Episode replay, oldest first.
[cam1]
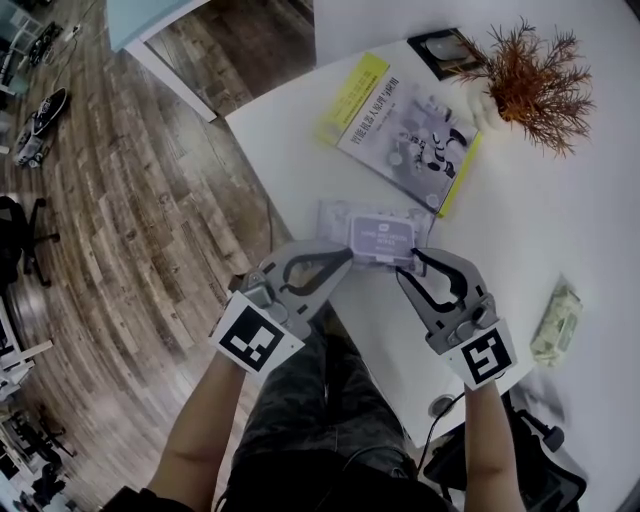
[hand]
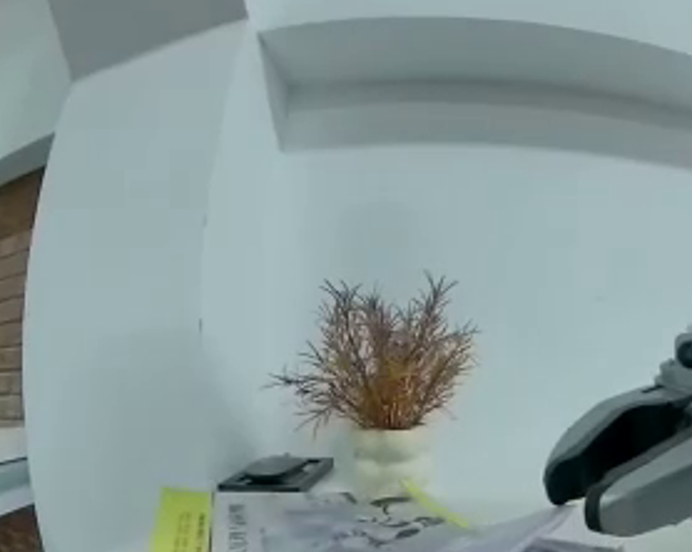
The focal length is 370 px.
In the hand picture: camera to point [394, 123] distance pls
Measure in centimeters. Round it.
73

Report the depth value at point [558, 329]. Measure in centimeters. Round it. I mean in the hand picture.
56

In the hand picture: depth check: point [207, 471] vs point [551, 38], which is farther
point [551, 38]

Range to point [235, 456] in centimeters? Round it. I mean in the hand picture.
54

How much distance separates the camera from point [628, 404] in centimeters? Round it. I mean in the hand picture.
16

